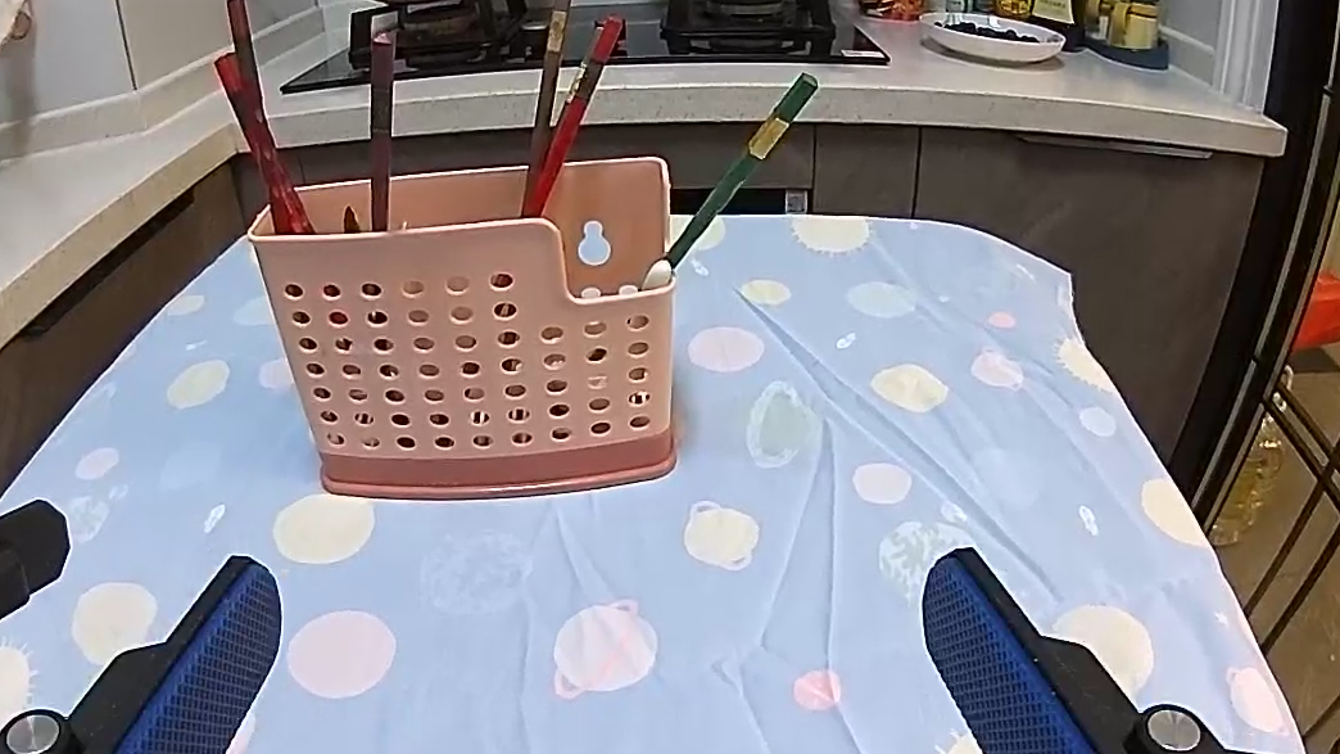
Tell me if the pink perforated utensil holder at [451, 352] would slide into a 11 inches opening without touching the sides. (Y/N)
Y
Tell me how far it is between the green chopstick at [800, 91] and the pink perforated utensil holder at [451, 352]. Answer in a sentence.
The 3D distance between the green chopstick at [800, 91] and the pink perforated utensil holder at [451, 352] comes to 18.6 centimetres.
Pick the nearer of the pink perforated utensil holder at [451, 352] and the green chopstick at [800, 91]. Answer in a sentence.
In the depth comparison of the pink perforated utensil holder at [451, 352] and the green chopstick at [800, 91], the closer one is the green chopstick.
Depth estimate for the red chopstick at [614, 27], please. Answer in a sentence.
The red chopstick at [614, 27] lies at roughly 33.5 centimetres from the camera.
